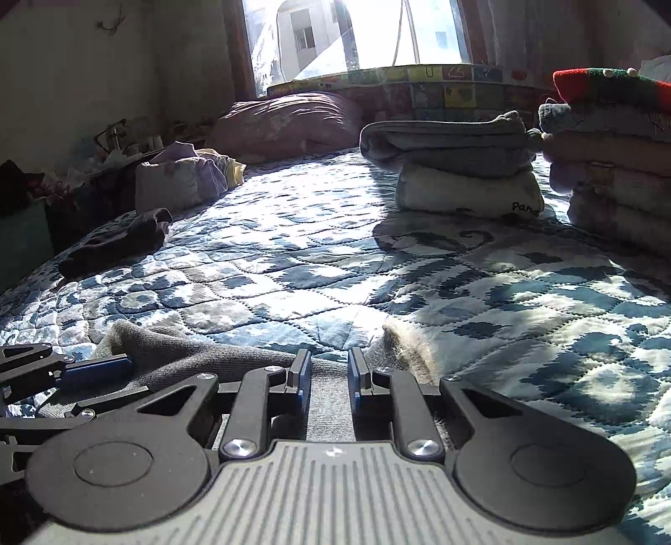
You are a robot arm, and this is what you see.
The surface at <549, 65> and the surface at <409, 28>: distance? 0.80 metres
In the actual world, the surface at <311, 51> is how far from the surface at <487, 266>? 1.84 metres
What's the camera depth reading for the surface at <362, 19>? 1.31 metres
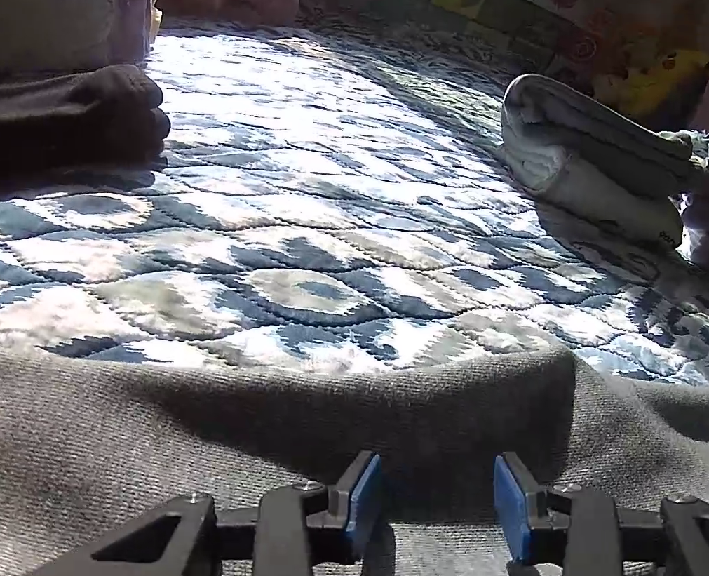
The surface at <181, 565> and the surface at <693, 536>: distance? 0.08 metres
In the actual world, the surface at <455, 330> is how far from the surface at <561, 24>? 1.84 metres
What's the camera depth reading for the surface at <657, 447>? 0.19 metres
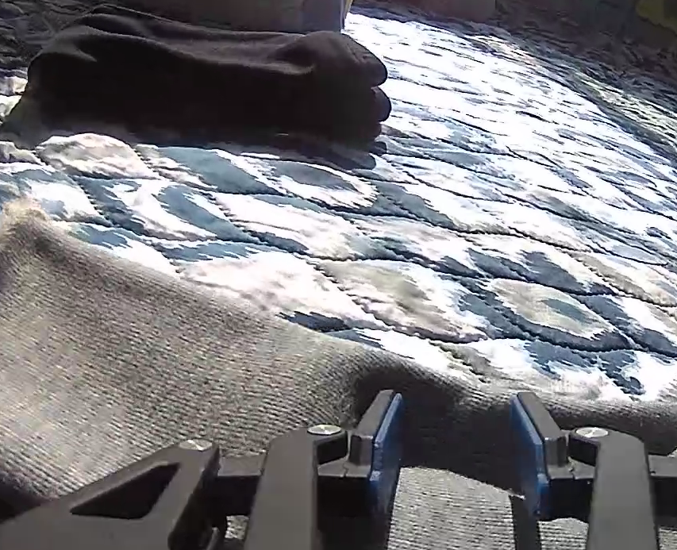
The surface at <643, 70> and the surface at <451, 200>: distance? 1.52 metres
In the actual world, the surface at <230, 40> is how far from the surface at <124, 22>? 0.08 metres
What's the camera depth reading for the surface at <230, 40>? 0.40 metres
